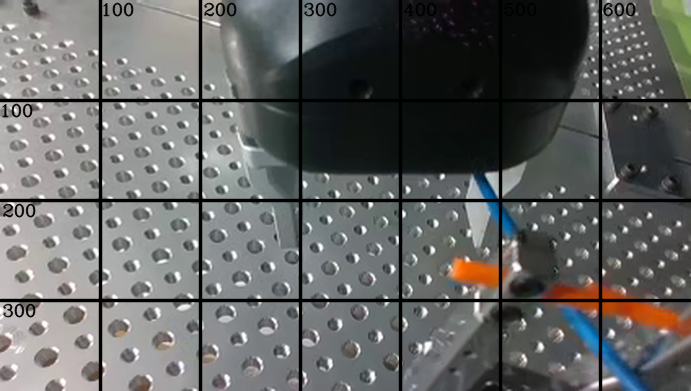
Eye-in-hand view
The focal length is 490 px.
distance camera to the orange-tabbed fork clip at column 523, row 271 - 0.06 m
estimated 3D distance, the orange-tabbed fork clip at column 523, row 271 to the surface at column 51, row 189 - 0.26 m
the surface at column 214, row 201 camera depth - 0.27 m
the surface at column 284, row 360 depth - 0.22 m
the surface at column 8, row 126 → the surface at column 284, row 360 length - 0.20 m
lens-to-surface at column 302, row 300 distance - 0.24 m
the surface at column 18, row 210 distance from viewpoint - 0.24 m
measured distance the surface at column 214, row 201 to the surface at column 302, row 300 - 0.08 m
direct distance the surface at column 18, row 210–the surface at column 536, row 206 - 0.29 m
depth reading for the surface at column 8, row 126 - 0.28 m
